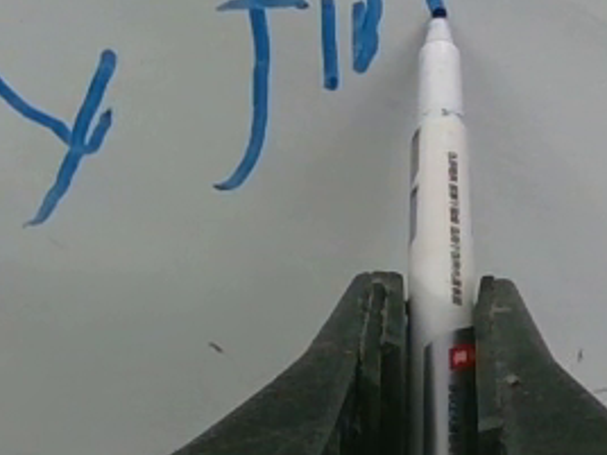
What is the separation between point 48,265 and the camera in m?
0.233

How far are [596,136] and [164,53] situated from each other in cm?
8.9

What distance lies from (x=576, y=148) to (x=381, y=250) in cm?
5.0

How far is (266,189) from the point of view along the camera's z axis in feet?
0.707

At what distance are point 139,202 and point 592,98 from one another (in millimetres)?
99

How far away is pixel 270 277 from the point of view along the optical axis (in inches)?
9.10

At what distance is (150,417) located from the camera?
26.3cm

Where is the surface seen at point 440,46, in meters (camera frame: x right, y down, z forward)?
(0.026, -0.034, 0.182)

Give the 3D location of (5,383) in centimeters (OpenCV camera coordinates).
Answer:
(-7.1, 3.8, 25.9)

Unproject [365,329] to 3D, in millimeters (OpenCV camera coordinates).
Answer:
(8, 13, 124)

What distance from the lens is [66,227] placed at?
0.226 meters

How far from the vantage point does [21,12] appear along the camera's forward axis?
194 millimetres

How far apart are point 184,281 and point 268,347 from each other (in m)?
0.028

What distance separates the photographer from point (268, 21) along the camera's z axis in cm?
19.0

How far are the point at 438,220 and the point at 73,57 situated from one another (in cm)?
8.6

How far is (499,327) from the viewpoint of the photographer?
12.0 cm

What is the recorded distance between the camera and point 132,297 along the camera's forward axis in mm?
238
